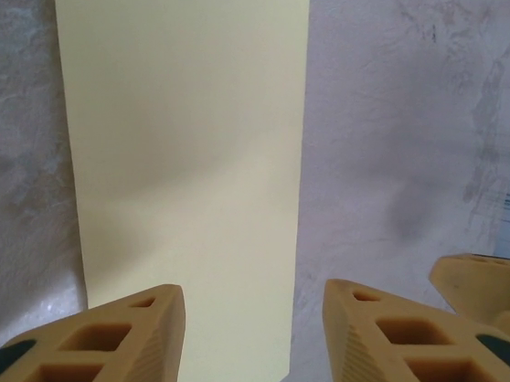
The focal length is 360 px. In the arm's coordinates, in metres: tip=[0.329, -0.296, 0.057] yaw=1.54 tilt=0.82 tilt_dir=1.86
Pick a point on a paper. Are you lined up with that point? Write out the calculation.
Paper: pixel (183, 41)
Going straight down, the gripper lands at: (169, 249)
Error right in the picture ≈ 0.007 m
Error up in the picture ≈ 0.067 m
Picture right, in the arm's axes = (cos(yaw), sin(yaw)) = (cos(1.54), sin(1.54)) = (0.031, 1.000)
Picture up, in the arm's axes = (-sin(yaw), cos(yaw)) = (-1.000, 0.031)
Move = error right * picture right + error up * picture up = 0.007 * (0.031, 1.000) + 0.067 * (-1.000, 0.031) = (-0.067, 0.009) m
Target = tip + move = (0.329, -0.296) + (-0.067, 0.009) = (0.262, -0.287) m
Length of the move = sqrt((-0.067)^2 + 0.009^2) = 0.068 m
Lined up (within 0.02 m)? 0.068 >= 0.02, so no
